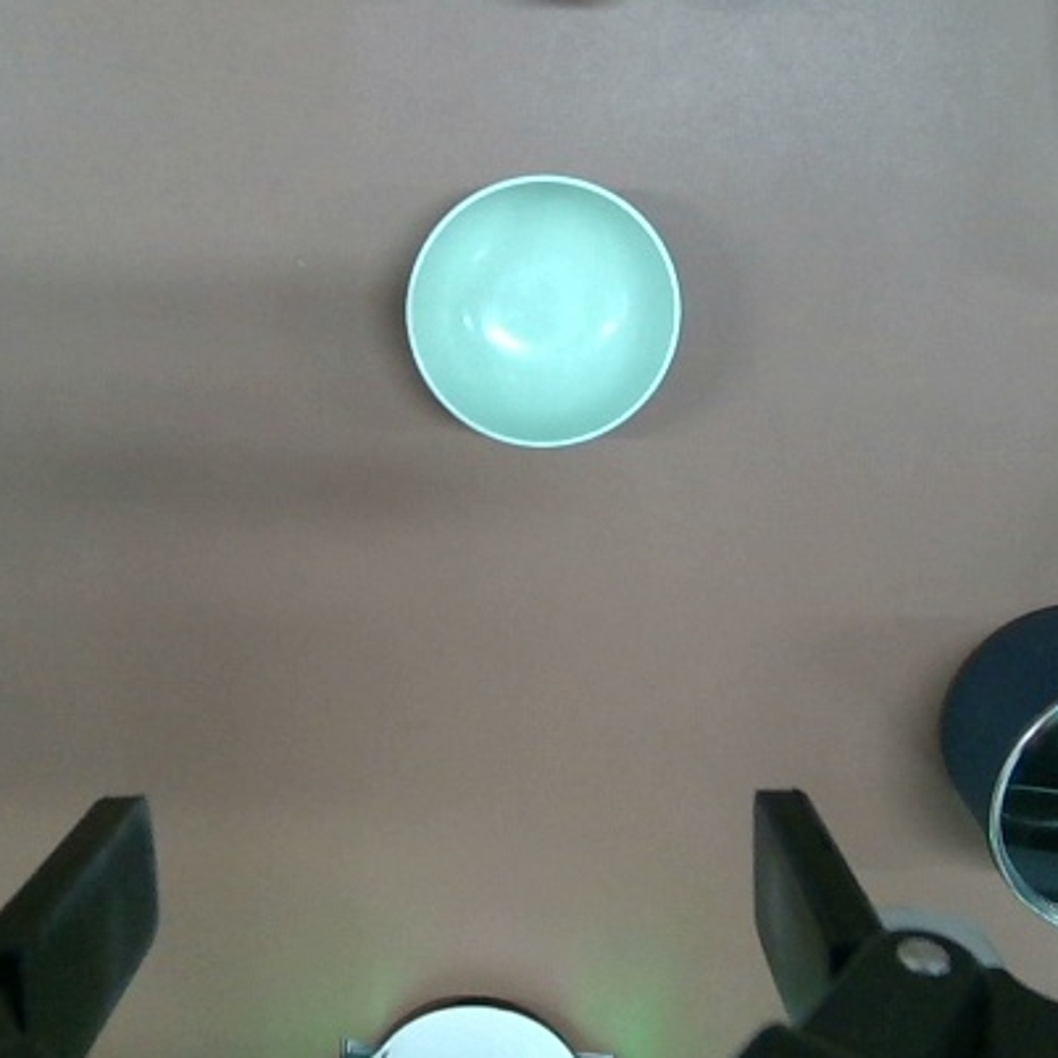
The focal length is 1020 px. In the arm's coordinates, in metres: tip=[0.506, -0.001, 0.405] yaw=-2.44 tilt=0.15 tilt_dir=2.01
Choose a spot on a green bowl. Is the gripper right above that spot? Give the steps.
Green bowl: at (546, 298)
Going straight down, the gripper lands at: (526, 353)
Error right in the picture ~ 0.011 m
Error up in the picture ~ 0.029 m
Picture right, in the arm's axes = (cos(yaw), sin(yaw)) = (cos(-2.44), sin(-2.44)) = (-0.764, -0.645)
Picture up, in the arm's axes = (-sin(yaw), cos(yaw)) = (0.645, -0.764)
Move = error right * picture right + error up * picture up = 0.011 * (-0.764, -0.645) + 0.029 * (0.645, -0.764) = (0.010, -0.029) m
Goal = tip + move = (0.506, -0.001) + (0.010, -0.029) = (0.516, -0.030) m
Distance to move = sqrt(0.010**2 + (-0.029)**2) = 0.031 m
Lined up (within 0.02 m)? 0.031 >= 0.02, so no
